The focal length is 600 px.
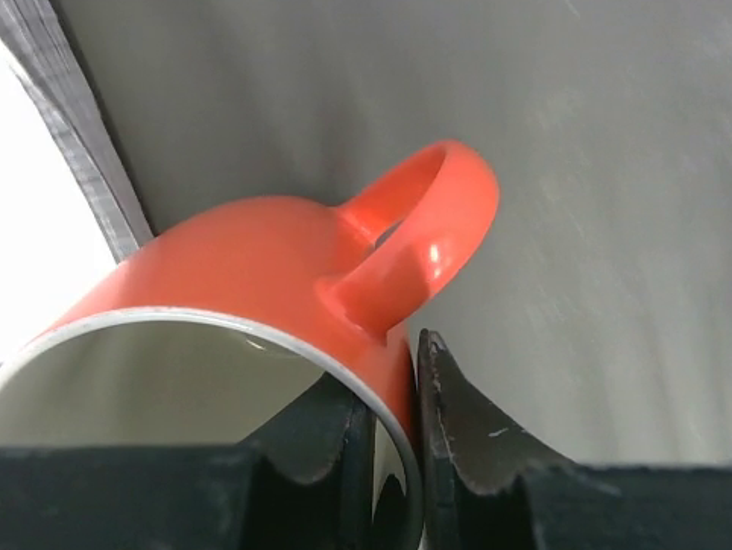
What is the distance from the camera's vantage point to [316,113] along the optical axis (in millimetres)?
188

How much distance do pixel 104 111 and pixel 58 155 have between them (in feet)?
0.070

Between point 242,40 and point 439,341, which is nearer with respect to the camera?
point 439,341

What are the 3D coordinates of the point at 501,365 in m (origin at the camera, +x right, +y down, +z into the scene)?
(0.048, 0.032, 0.209)

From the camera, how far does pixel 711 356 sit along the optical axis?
194 millimetres

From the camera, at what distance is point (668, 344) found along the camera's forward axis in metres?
0.195

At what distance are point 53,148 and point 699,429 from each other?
237 millimetres

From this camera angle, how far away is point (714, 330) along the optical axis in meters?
0.190

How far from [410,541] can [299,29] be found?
14.5 cm

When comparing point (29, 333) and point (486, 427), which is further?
point (29, 333)

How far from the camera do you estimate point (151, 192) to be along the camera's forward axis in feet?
0.683

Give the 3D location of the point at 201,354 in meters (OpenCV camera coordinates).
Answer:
(-0.044, 0.021, 0.161)

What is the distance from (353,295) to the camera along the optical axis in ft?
0.344

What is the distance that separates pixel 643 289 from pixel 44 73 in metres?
0.198

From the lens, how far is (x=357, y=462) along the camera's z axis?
8.3 cm

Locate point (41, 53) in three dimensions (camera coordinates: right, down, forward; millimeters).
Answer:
(-97, -66, 179)

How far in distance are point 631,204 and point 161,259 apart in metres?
0.140

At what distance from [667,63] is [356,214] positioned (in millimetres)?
101

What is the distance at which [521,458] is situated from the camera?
2.89 inches

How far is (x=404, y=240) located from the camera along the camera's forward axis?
102mm

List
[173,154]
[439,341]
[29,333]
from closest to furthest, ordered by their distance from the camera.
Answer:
[439,341] < [173,154] < [29,333]

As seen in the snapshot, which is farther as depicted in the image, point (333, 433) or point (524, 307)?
point (524, 307)

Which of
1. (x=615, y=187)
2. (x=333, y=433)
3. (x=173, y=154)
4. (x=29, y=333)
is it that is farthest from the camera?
(x=29, y=333)
